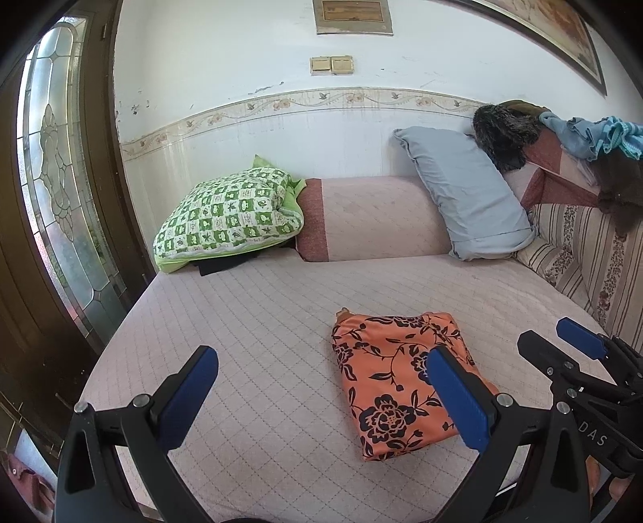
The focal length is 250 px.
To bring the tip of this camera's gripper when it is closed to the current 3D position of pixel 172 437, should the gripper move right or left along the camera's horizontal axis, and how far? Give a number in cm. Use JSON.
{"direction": "left", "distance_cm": 5.2}

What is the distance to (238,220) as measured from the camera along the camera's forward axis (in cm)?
63.4

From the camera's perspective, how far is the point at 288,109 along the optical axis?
825 millimetres

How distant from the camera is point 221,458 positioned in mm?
268

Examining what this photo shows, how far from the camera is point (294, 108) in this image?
0.82m

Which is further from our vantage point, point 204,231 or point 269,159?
point 269,159

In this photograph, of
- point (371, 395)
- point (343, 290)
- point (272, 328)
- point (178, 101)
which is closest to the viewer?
point (371, 395)

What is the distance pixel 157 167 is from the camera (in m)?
0.92

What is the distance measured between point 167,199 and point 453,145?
4.267 ft

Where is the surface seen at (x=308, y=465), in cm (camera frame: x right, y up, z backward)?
(-1.7, -26.1, -26.7)

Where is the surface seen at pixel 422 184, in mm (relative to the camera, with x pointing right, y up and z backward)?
(370, 333, -802)

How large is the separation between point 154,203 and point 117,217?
22.8 cm

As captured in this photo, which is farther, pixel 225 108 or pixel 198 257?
pixel 225 108

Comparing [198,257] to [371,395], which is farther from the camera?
[198,257]

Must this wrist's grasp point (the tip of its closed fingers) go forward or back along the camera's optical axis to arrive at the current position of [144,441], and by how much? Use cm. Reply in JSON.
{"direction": "back", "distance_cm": 8.6}

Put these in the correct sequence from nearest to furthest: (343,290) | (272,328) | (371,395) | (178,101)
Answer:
1. (371,395)
2. (272,328)
3. (343,290)
4. (178,101)

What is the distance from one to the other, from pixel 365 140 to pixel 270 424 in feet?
3.28

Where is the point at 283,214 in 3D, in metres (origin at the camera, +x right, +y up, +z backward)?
(-0.105, 0.172, -0.673)

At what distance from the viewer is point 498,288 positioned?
570 mm

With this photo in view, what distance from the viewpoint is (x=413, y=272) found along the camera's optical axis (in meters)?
0.69

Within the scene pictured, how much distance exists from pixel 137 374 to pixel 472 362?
669 mm

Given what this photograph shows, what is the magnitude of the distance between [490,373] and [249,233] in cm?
66.7

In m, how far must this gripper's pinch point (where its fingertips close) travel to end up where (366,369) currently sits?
0.24

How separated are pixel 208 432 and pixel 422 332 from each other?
15.97 inches

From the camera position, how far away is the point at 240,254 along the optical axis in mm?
772

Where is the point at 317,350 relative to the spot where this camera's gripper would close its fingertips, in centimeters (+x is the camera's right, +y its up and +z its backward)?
(-0.6, -10.9, -33.3)

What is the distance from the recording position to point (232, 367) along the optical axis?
43.0cm
